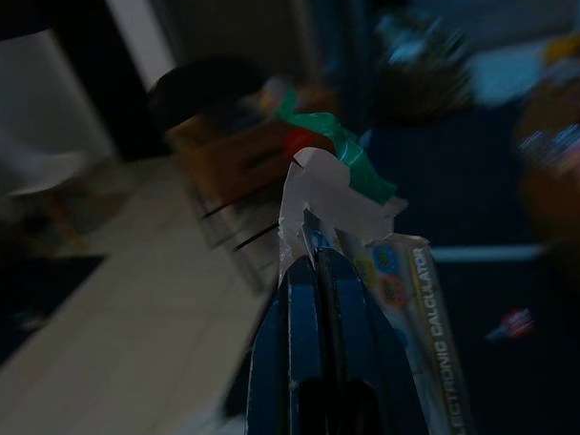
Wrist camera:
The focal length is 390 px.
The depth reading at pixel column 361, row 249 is 147 millimetres.
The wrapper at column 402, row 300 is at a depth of 142 millimetres.
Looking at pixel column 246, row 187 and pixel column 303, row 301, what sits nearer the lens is pixel column 303, row 301.
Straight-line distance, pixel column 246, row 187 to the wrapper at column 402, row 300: 898 millimetres.
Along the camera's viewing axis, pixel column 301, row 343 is 72 millimetres out.
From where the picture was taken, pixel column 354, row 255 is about 146 millimetres away.
